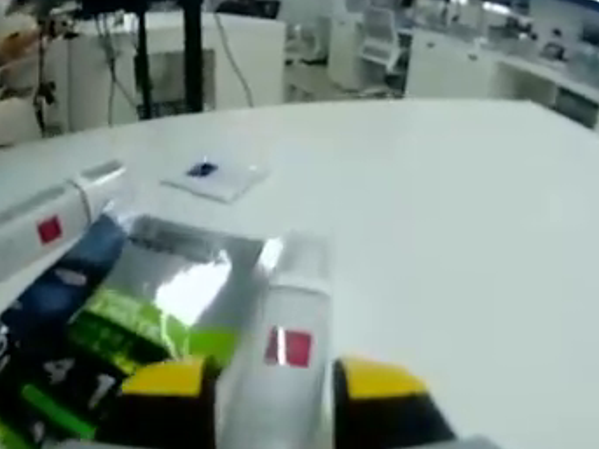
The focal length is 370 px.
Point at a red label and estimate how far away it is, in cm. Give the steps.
Location: (289, 346)
Edge pixels: (268, 345), (310, 350)
Apparent size = √((310 - 268)² + (350 - 345)²) = 42 px
True size ≈ 1.5 cm
Depth = focal length × true size / apparent size = 370 × 1.5 / 42 = 13.2 cm
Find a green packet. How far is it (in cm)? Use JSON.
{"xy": [149, 290], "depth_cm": 17.3}
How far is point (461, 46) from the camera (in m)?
2.285
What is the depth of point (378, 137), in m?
0.384
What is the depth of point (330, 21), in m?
3.505
